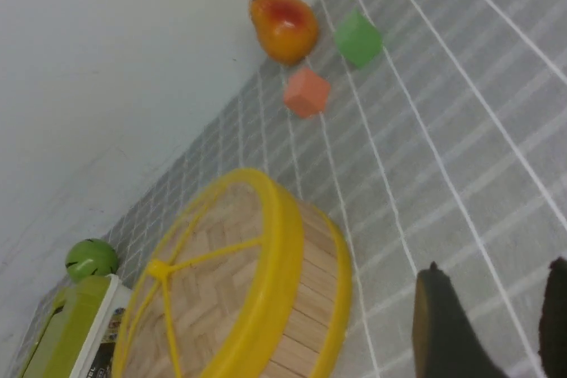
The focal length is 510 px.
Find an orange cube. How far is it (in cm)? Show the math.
Pixel: (307, 88)
Edge pixels: (288, 81), (325, 106)
Size in the image = sqrt((325 - 288)^2 + (106 - 81)^2) = 45 px
Real size: about 5.3 cm
Distance from the camera = focal length * real size / size in the image = 510 * 5.3 / 45 = 60.1 cm
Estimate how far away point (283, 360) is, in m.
0.353
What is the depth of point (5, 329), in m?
1.212
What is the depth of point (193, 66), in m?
0.797
